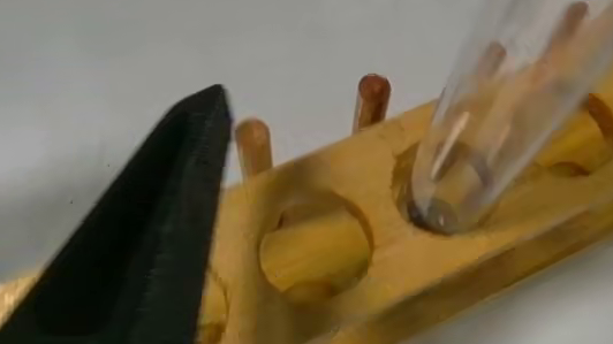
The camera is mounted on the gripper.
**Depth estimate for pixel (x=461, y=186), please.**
Along the camera's viewing axis, pixel (x=461, y=186) is 124 mm out.

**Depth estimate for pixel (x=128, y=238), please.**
Along the camera's viewing axis, pixel (x=128, y=238) is 90 mm out.

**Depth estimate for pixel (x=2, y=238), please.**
Along the camera's viewing axis, pixel (x=2, y=238) is 241 mm out.

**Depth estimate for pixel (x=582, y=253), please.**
Along the camera's viewing axis, pixel (x=582, y=253) is 237 mm out.

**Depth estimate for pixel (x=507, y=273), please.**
Along the camera's viewing axis, pixel (x=507, y=273) is 220 mm out.

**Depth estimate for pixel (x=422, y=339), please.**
Along the camera's viewing axis, pixel (x=422, y=339) is 227 mm out.

